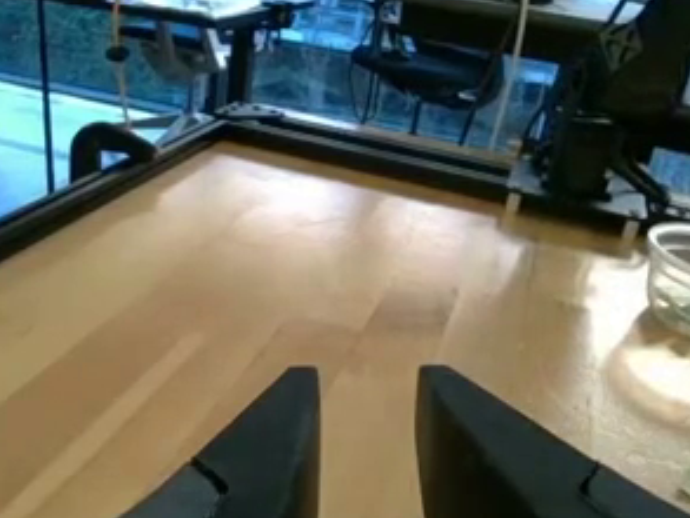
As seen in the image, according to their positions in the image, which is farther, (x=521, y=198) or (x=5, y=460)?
(x=521, y=198)

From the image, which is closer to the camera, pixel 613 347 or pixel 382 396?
pixel 382 396

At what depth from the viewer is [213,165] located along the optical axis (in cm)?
71.0

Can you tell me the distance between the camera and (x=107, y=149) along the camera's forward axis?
0.664 meters

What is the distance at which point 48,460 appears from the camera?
1.075ft

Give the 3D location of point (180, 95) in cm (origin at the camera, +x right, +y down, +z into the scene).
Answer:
(-68.0, -67.0, 308.3)

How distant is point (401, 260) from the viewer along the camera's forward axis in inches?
23.03

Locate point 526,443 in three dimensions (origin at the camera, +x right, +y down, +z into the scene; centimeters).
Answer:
(1.8, 1.9, 8.0)

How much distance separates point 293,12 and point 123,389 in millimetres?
2052

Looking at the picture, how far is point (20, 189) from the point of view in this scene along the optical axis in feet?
8.567

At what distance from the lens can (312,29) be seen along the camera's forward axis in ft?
9.841

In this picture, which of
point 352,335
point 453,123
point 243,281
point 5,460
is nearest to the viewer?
point 5,460

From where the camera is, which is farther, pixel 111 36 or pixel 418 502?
pixel 111 36

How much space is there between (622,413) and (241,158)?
17.22 inches

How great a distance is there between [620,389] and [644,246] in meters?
0.262

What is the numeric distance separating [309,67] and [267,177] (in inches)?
96.30

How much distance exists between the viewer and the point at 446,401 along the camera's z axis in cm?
9.1

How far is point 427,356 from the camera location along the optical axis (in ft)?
1.521

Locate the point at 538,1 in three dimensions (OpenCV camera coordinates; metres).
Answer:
(0.264, -0.357, 1.085)

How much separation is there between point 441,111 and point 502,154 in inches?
64.25

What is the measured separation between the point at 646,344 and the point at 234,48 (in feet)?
6.647

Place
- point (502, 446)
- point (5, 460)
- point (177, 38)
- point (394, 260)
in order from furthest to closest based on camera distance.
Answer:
point (177, 38) → point (394, 260) → point (5, 460) → point (502, 446)

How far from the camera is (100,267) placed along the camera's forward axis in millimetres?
495
